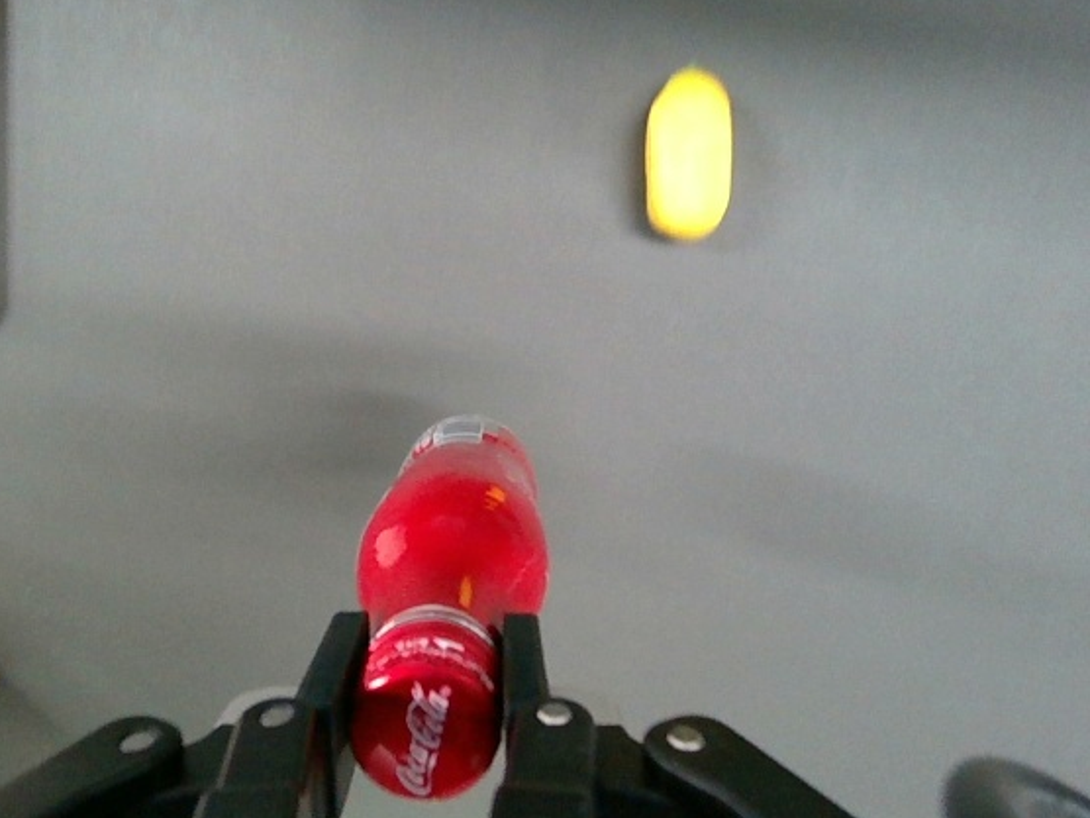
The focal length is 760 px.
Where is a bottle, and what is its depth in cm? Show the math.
Location: (451, 552)
Opposite edges: (361, 604), (536, 610)
Apparent size = √((536 - 361)² + (610 - 604)²) = 175 px
Real size ≈ 4.0 cm
Distance from the camera = focal length × real size / apparent size = 760 × 4.0 / 175 = 17.4 cm
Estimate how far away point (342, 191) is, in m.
0.455
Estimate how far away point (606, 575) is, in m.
0.499
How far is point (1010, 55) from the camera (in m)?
0.402
